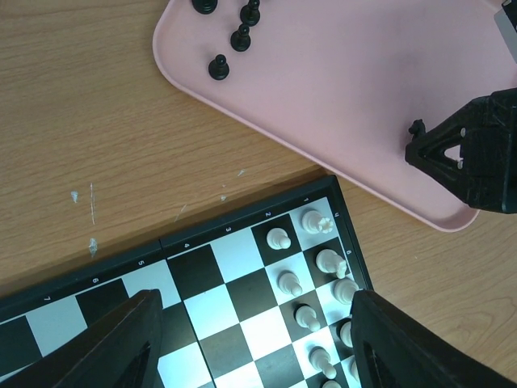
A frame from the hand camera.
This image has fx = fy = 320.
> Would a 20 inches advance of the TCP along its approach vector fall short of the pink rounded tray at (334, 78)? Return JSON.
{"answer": false}
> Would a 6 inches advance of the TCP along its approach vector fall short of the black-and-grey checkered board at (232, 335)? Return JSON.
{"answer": false}
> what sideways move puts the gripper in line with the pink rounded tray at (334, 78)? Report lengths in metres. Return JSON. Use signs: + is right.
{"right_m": 0.064}
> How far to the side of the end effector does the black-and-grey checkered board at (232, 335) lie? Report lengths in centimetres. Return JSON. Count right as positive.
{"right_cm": -1.8}
